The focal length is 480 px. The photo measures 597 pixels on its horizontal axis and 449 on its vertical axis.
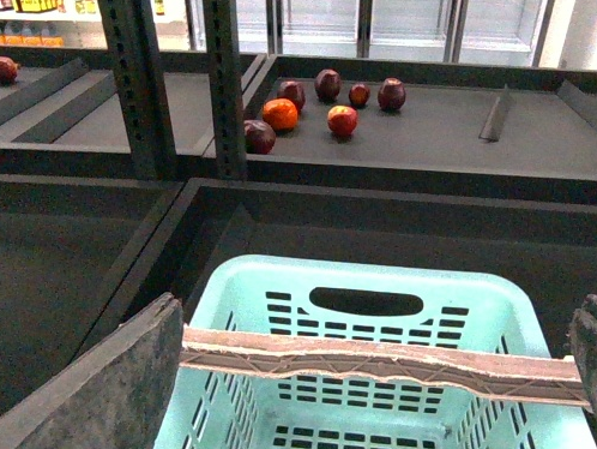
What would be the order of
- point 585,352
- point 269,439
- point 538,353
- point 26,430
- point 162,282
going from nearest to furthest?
point 26,430, point 585,352, point 538,353, point 269,439, point 162,282

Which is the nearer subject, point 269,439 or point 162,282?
point 269,439

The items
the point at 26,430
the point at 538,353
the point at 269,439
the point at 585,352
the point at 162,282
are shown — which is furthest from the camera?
the point at 162,282

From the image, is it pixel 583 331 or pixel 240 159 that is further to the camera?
pixel 240 159

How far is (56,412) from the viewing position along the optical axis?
0.217 ft

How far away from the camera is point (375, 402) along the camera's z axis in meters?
0.528

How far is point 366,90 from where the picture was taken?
4.358 ft

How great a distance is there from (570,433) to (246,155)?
73.4 centimetres

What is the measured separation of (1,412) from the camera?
6.6 centimetres

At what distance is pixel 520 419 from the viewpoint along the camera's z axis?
365mm

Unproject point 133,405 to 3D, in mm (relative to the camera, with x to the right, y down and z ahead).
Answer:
(-27, 30, 82)

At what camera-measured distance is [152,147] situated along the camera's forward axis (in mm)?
848

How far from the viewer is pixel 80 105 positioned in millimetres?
1297

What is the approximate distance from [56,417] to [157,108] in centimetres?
82.8

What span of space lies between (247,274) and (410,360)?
0.730 feet

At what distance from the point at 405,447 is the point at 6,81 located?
1.596m

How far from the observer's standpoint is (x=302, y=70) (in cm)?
151.8

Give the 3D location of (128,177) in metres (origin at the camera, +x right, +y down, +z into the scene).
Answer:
(-0.325, -0.092, 0.942)

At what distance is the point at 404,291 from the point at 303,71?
47.98 inches

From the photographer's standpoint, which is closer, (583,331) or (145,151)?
(583,331)

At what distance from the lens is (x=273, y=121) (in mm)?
1189

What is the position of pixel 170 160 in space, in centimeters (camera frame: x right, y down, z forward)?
(-23.6, -12.0, 90.2)
